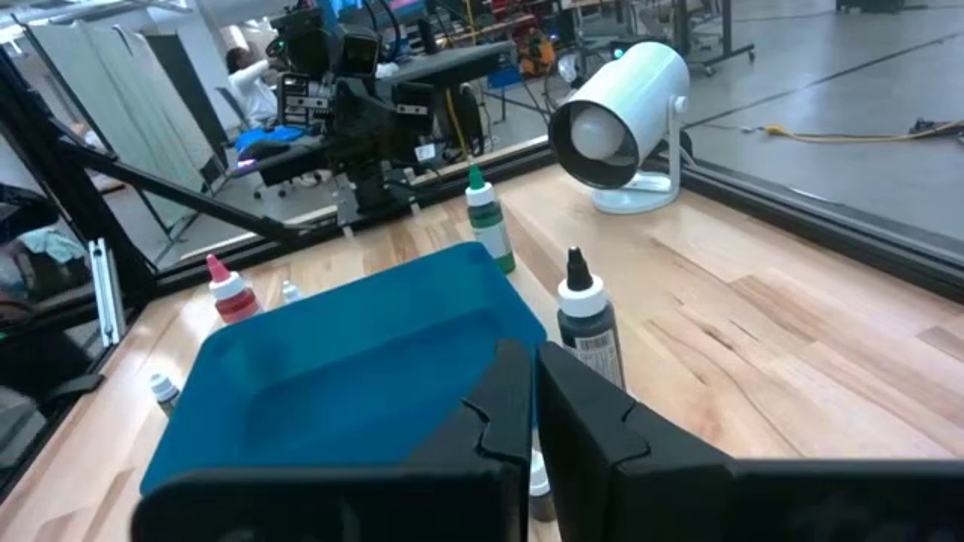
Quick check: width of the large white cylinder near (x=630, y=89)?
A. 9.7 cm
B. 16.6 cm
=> A.
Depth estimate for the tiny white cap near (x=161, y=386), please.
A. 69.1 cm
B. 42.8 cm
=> B.
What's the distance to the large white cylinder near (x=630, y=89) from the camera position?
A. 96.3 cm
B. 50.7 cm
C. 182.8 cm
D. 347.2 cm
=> B.
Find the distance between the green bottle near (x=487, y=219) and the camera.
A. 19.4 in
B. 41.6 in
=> A.
